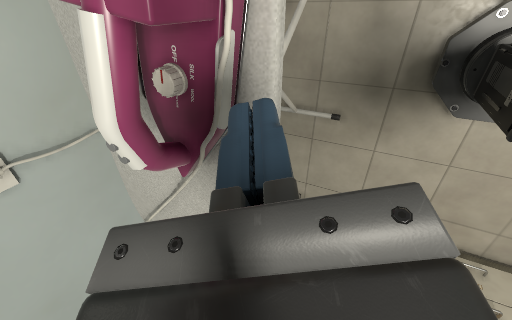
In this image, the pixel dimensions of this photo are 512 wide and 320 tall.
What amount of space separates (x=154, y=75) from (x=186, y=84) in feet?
0.106

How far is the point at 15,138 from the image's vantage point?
1.470 feet

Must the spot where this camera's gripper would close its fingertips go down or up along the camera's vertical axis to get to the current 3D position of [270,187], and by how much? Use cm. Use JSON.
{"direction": "down", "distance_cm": 2.7}

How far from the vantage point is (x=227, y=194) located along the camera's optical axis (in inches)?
3.19

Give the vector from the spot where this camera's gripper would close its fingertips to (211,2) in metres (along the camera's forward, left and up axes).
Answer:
(0.061, 0.038, 0.111)

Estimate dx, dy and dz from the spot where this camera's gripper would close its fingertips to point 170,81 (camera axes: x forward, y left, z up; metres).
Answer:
(0.108, 0.088, 0.062)

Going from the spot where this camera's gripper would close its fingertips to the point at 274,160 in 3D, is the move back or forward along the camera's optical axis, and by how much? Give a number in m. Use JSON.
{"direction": "back", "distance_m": 0.043}

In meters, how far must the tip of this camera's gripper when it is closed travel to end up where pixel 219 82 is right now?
0.117

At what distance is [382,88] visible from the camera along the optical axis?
3.271ft

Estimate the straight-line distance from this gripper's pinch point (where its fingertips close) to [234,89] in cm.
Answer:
16.3

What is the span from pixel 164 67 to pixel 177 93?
28 mm

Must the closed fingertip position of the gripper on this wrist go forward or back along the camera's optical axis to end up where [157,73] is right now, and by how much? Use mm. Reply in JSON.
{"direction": "forward", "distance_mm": 110}

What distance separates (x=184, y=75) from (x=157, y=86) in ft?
0.102

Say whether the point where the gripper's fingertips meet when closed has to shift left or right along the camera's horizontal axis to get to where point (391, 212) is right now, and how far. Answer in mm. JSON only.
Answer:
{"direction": "right", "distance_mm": 32}

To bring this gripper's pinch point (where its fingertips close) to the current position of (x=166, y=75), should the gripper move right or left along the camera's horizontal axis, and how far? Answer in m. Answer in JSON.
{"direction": "left", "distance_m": 0.092}

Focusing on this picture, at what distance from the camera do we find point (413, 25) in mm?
853

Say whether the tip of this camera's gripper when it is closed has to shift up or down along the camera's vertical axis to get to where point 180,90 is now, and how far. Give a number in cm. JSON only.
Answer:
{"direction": "up", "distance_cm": 5.7}

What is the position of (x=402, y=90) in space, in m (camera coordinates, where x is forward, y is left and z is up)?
(0.969, -0.603, 0.286)

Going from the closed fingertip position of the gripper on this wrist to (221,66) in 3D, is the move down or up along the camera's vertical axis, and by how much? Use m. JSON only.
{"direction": "up", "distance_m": 0.068}

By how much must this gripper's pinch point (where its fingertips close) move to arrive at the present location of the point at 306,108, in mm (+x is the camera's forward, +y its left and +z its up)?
(1058, -253, 242)
